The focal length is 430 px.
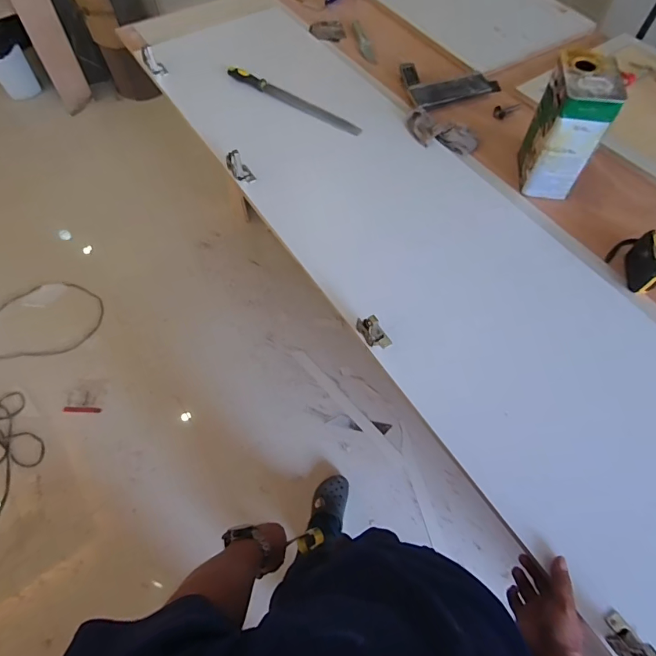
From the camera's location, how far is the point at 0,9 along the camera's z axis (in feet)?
6.79

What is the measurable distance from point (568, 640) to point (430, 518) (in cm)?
84.2

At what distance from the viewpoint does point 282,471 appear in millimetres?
1453

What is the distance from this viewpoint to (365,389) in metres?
1.55

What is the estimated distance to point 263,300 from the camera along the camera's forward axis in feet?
5.62

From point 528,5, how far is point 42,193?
7.260ft

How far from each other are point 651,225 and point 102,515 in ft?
5.70

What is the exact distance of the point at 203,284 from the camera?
185.8 cm

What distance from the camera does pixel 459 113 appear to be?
1.16m

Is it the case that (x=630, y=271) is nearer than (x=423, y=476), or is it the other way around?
(x=630, y=271)

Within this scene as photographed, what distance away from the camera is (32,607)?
133.7cm

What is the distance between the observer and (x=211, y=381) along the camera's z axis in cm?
156.9

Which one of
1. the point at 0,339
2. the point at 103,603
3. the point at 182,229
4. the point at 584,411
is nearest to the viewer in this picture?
the point at 584,411

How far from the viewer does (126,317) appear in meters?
1.80

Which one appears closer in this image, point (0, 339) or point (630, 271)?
point (630, 271)

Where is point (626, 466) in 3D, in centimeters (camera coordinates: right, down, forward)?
(60.3, 28.1, 87.3)

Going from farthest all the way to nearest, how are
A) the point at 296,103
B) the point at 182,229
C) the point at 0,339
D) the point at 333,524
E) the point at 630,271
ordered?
the point at 182,229 > the point at 0,339 > the point at 333,524 > the point at 296,103 > the point at 630,271

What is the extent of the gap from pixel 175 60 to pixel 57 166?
1.48 m

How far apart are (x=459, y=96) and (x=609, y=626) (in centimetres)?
118.5

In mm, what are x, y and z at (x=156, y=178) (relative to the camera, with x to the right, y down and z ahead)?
(-883, -764, 2258)

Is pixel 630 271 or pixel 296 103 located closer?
pixel 630 271

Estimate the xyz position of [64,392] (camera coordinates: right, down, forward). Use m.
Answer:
(-0.962, 0.239, 1.568)

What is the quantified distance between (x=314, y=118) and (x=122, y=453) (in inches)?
48.13
